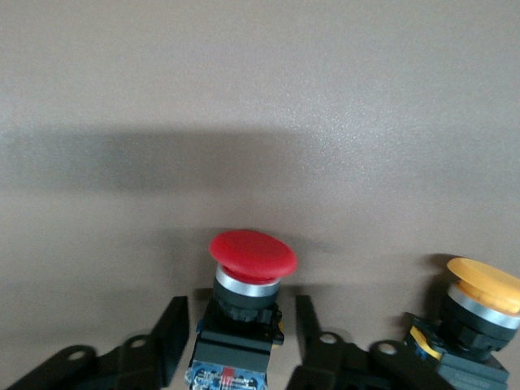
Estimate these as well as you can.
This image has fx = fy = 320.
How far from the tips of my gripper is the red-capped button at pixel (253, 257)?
5.1 centimetres
